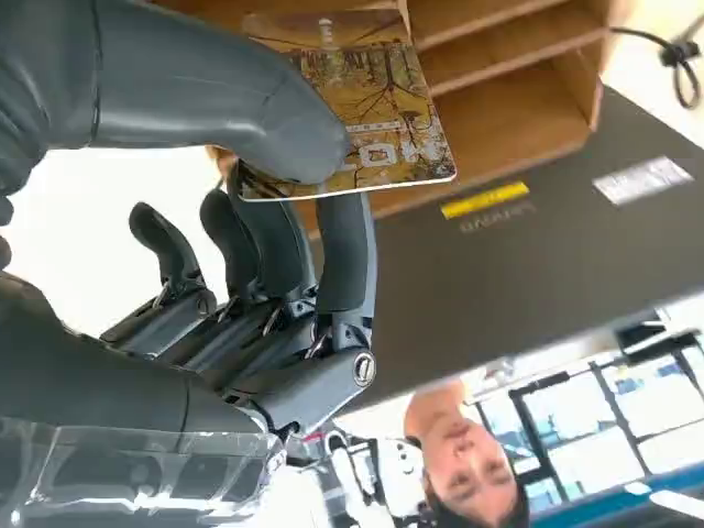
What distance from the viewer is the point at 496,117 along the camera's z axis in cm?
28.8

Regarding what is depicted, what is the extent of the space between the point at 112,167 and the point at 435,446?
0.732 meters

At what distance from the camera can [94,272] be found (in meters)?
0.514

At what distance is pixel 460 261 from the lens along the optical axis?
14.41 inches

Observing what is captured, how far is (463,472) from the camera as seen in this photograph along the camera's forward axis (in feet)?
2.749

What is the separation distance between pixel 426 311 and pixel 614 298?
12.5 centimetres

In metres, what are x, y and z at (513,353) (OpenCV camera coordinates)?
(0.104, 0.058, 0.311)

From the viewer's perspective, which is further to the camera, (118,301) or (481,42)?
(118,301)

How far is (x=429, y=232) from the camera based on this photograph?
39.2 centimetres

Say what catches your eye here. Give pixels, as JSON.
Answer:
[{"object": "card", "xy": [375, 109]}]

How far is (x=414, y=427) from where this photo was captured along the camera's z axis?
0.927 meters

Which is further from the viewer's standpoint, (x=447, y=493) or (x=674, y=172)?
(x=447, y=493)

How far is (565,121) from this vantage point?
11.12 inches

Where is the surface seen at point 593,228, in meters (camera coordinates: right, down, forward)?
(0.184, -0.027, 0.368)

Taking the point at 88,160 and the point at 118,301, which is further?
the point at 118,301

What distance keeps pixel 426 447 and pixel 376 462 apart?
1314mm

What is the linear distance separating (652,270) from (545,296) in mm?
77

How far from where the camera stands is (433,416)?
2.981 feet
